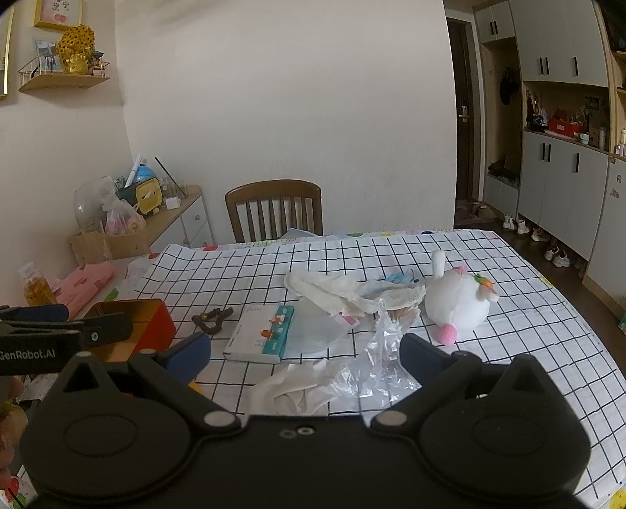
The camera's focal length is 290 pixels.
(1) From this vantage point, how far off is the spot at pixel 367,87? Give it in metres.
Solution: Close to 1.130 m.
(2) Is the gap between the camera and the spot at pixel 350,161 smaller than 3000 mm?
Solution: Yes.
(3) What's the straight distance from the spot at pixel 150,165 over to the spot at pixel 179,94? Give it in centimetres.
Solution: ~38.9 cm
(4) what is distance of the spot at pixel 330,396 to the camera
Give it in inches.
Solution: 13.3 in or so.
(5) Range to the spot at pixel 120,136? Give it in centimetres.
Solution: I'd say 111.3 cm.
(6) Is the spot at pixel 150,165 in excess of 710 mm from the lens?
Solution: Yes.
